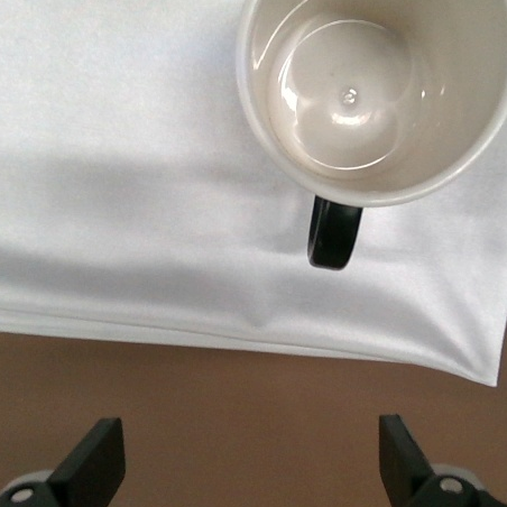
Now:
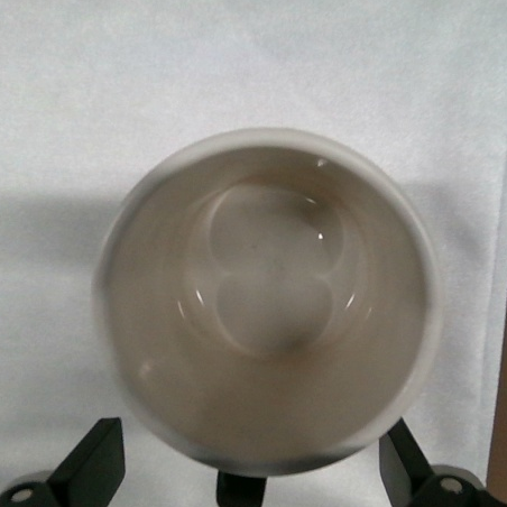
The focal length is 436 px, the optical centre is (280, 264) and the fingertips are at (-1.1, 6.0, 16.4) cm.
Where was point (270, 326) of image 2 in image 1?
[342, 149]
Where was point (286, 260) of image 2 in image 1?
[360, 88]
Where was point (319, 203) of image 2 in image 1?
[392, 33]
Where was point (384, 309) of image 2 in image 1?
[454, 114]
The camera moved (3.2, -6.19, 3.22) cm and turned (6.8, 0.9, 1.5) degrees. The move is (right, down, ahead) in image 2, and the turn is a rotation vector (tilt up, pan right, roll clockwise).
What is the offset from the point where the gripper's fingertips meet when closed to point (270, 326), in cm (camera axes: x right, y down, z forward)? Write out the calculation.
Match in image 1: (342, 149)
Lens distortion: small
With the camera's turn undone = (342, 149) rotated by (-6.8, -0.9, -1.5) degrees = (331, 202)
Disparity in y = 202 - 326 = -124 px
Pixels from centre = 202 - 264 = -62 px
Depth = (focal length * move down - pixels from centre * move ahead) / disparity = (436 * (-6.19) - (-62) * 3.22) / (-124) = (-2698.84 - (-199.64)) / (-124) = -2499.2 / (-124) = 20.2 cm
Right of the camera = (x - centre x) * depth / focal length = (270 - 280) * 20.2 / 436 = -0.5 cm
Down from the camera = (y - centre y) * depth / focal length = (326 - 264) * 20.2 / 436 = 2.9 cm
From the fingertips = (right, down, depth) - fingertips = (-0.5, 2.9, 20.2) - (-1.1, 6.0, 16.4) = (0.6, -3.1, 3.8) cm
Between the fingers? no
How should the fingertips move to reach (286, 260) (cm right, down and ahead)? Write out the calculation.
Match in image 1: (360, 88)
Lens distortion: small
With the camera's turn undone = (360, 88) rotated by (-6.8, -0.9, -1.5) degrees = (346, 144)
Disparity in y = 144 - 260 = -116 px
Pixels from centre = 144 - 264 = -120 px
Depth = (focal length * move down - pixels from centre * move ahead) / disparity = (436 * (-6.19) - (-120) * 3.22) / (-116) = (-2698.84 - (-386.4)) / (-116) = -2312.44 / (-116) = 19.9 cm
Right of the camera = (x - centre x) * depth / focal length = (286 - 280) * 19.9 / 436 = 0.3 cm
Down from the camera = (y - centre y) * depth / focal length = (260 - 264) * 19.9 / 436 = -0.2 cm
From the fingertips = (right, down, depth) - fingertips = (0.3, -0.2, 19.9) - (-1.1, 6.0, 16.4) = (1.4, -6.2, 3.5) cm
Between the fingers? no
